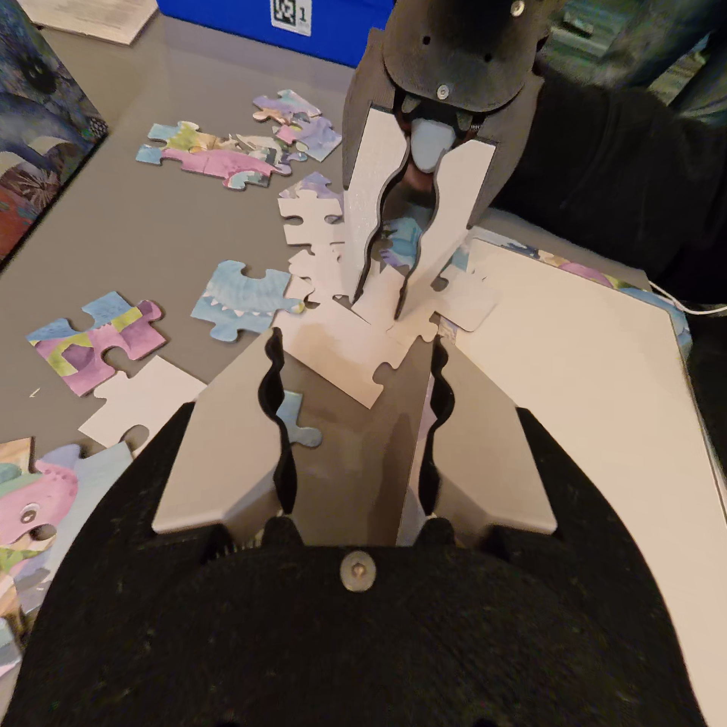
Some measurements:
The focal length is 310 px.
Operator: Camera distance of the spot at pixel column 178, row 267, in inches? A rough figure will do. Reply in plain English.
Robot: I'd estimate 7 inches.
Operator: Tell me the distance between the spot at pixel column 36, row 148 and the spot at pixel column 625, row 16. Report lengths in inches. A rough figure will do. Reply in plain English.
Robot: They're about 228 inches apart.
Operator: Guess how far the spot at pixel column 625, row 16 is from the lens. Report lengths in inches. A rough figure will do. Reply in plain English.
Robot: 133 inches.
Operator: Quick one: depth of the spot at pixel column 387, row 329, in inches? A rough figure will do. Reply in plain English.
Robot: About 8 inches from the camera.
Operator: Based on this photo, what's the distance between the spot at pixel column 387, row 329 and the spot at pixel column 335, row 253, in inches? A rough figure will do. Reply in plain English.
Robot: Estimated: 3 inches.
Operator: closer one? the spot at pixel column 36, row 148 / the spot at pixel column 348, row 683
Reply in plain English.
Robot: It's the spot at pixel column 348, row 683.
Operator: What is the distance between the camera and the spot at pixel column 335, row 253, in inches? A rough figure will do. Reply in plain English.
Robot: Around 9 inches.
